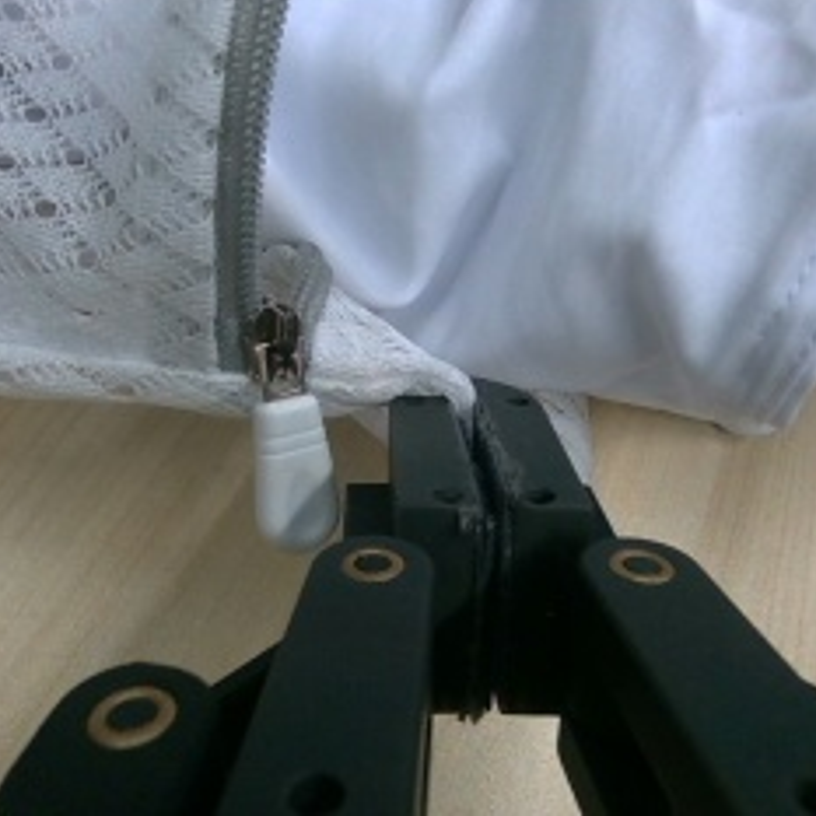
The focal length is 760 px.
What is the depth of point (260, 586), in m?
0.117
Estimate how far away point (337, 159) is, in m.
0.102
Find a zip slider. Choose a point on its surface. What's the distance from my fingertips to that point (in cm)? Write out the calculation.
Where the fingertips would meet: at (461, 439), depth ≈ 11.2 cm
Zip slider: at (295, 492), depth ≈ 8.4 cm
Forward = object depth - fingertip depth = 8.4 - 11.2 = -2.8 cm
Right of the fingertips ≈ -2.1 cm
Down from the fingertips ≈ 0.4 cm
Distance = sqrt(forward^2 + right^2 + down^2) = sqrt((-2.8)^2 + (-2.1)^2 + 0.4^2) = 3.5 cm
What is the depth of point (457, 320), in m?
0.115
